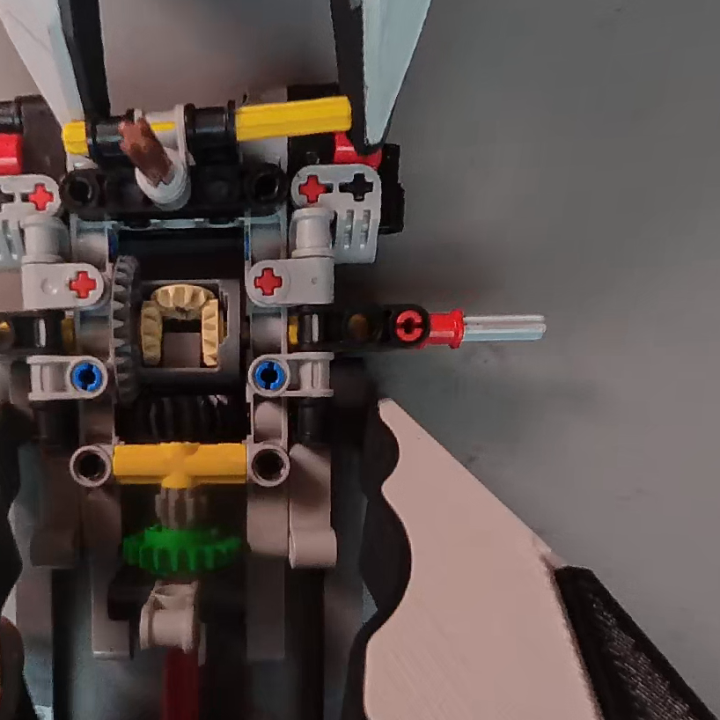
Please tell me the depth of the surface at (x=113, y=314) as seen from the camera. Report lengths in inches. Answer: Its depth is about 4.9 inches.
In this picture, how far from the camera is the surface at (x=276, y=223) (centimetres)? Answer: Close to 13.5 centimetres.
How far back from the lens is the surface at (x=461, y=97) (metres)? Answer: Approximately 0.166 metres.
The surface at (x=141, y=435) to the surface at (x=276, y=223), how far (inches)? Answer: Around 1.8 inches.
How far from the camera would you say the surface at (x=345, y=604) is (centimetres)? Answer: Estimated at 15.2 centimetres.
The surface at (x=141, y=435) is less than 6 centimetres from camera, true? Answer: No
